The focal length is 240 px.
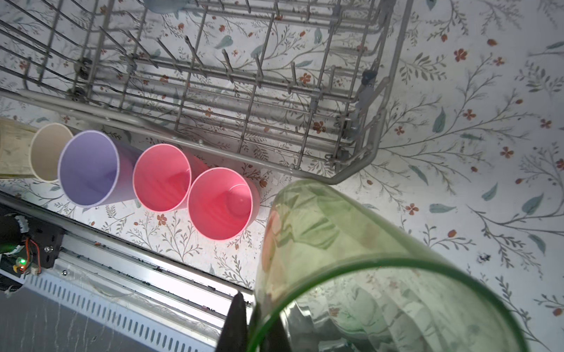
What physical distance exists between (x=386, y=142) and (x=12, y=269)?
0.701 meters

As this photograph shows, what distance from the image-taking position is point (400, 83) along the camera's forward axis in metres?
0.359

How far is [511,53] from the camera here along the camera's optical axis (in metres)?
0.349

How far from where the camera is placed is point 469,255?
336mm

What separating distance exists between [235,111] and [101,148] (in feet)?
0.647

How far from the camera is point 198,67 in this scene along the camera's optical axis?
1.265 feet

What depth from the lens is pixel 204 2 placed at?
1.268ft

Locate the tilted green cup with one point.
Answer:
(366, 258)

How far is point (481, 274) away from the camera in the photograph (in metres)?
0.334

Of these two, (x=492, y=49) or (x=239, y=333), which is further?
(x=492, y=49)

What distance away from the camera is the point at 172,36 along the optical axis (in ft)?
1.292

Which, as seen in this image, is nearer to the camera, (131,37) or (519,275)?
(519,275)

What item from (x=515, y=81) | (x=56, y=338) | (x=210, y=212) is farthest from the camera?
(x=56, y=338)

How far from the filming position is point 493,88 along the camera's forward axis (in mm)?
348

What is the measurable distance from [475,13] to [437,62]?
0.078 m

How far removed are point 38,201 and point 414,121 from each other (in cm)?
66.1

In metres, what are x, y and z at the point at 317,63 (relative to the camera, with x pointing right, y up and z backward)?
(0.052, 0.164, -0.370)

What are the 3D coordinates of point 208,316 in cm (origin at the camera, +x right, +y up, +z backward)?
(-11.6, -20.5, -35.8)
